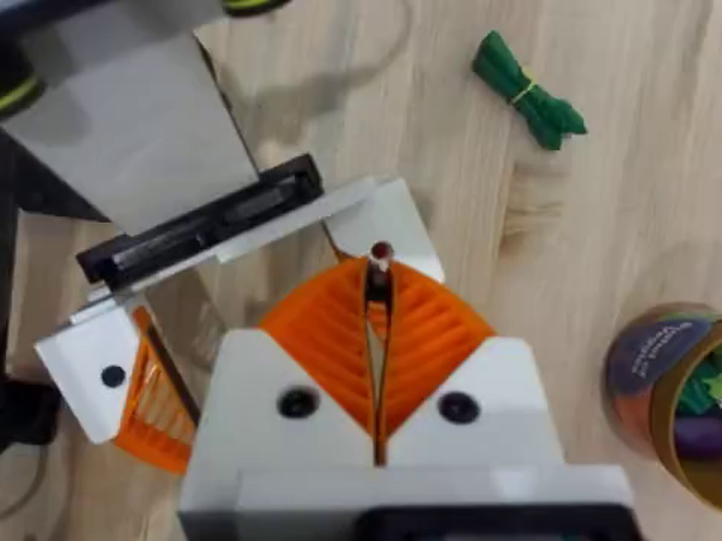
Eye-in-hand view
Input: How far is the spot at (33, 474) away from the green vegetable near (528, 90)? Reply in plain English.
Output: The distance separating the spot at (33, 474) and the green vegetable near (528, 90) is roughly 0.475 m.
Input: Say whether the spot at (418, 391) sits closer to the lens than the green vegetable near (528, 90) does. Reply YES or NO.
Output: YES
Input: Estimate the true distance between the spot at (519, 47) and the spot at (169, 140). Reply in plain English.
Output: A string stretched from the spot at (519, 47) to the spot at (169, 140) would measure 0.340 m.
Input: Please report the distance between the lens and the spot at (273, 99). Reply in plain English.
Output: The spot at (273, 99) lies at roughly 0.405 m from the camera.
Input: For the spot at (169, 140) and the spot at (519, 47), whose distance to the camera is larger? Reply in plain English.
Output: Seen from the camera, of the spot at (169, 140) and the spot at (519, 47) the further one is the spot at (519, 47).
